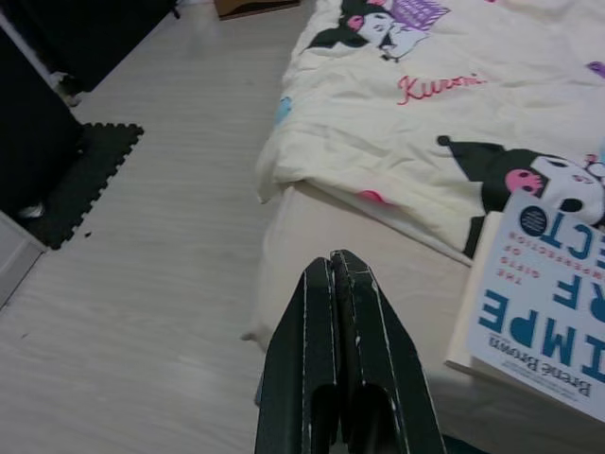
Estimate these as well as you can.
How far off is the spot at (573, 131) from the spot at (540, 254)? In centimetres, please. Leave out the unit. 19
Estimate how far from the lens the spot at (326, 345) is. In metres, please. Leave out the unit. 0.07
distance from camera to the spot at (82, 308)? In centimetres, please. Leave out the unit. 97
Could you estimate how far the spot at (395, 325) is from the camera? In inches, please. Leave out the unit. 3
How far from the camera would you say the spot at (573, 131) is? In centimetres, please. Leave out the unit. 48
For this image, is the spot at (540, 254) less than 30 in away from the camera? Yes
